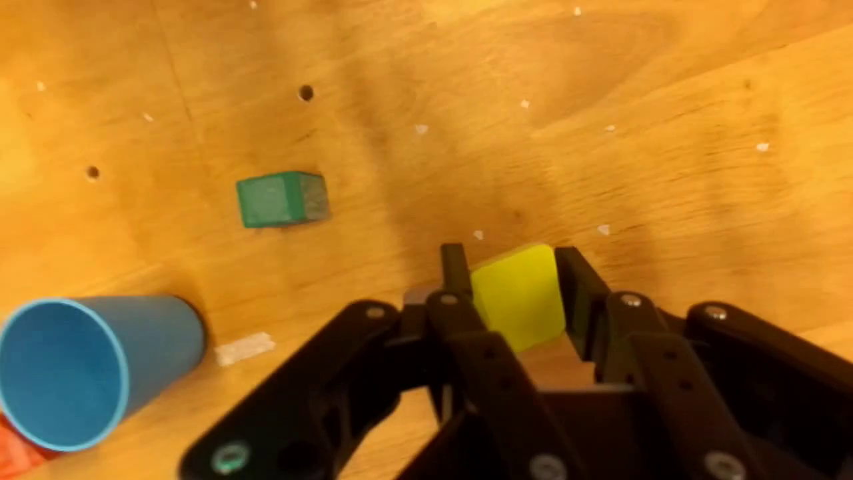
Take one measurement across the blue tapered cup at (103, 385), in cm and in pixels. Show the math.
Physical span ≈ 7.2 cm
Edges: (101, 296), (105, 438)
Apparent span = √((105 − 101)² + (438 − 296)²) = 142 px
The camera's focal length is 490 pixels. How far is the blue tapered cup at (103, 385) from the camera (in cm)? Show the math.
Depth = focal length × physical span ÷ apparent span = 490 × 7.2 ÷ 142 = 24.8 cm
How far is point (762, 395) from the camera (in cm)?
10.7
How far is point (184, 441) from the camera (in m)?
0.332
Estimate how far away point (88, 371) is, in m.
0.296
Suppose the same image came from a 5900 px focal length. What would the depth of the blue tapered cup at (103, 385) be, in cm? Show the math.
Depth = focal length × physical span ÷ apparent span = 5900 × 7.2 ÷ 142 = 299.2 cm
